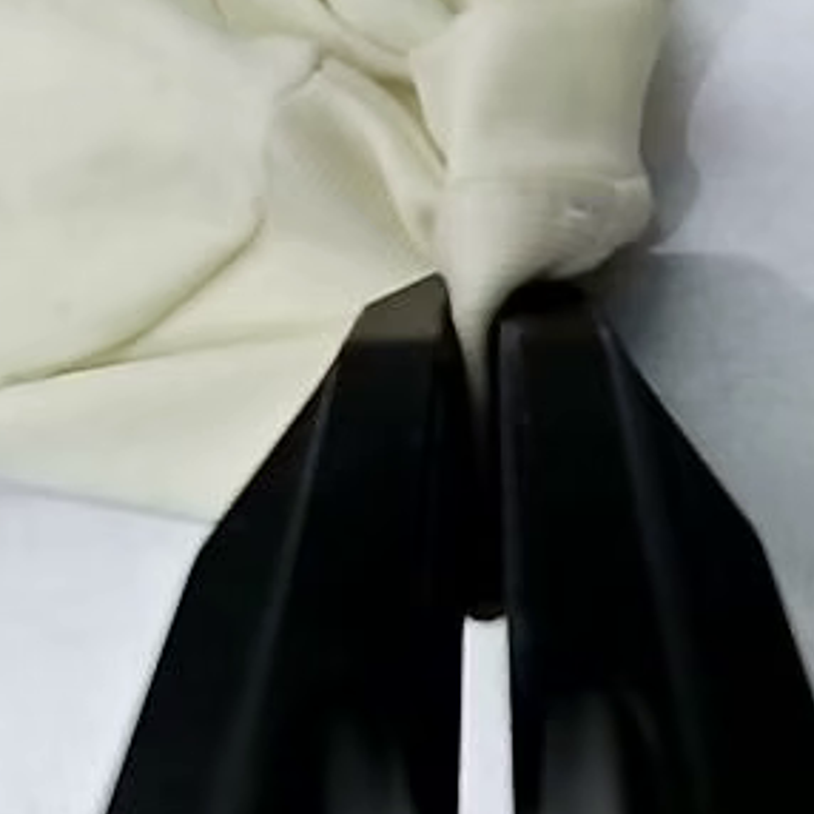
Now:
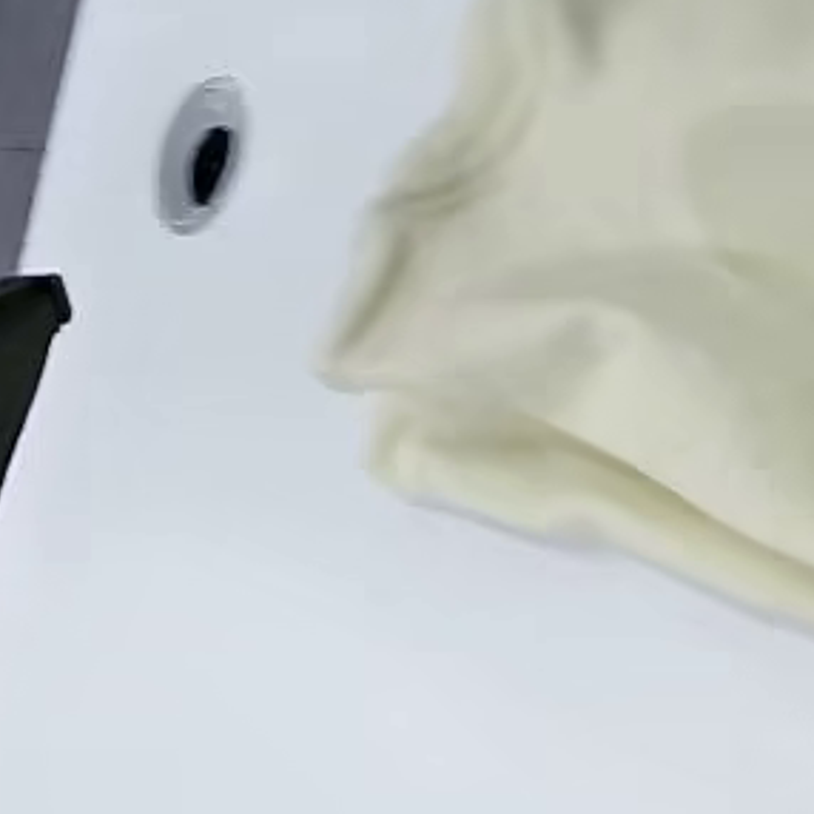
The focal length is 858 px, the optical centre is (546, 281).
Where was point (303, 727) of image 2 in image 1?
out of view
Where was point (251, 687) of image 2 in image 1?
out of view
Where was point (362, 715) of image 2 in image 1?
out of view
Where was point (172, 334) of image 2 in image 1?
out of view
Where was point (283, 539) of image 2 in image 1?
out of view
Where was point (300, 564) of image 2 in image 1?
out of view
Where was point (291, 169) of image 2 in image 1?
out of view
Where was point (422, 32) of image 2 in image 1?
out of view
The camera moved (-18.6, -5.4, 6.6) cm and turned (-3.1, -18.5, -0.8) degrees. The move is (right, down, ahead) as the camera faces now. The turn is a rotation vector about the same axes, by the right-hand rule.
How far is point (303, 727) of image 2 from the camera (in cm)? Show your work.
In image 1: out of view, so can't triangulate
Depth ~ 25.8 cm
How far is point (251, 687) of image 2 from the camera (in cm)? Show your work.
In image 1: out of view, so can't triangulate
Depth ~ 27.9 cm
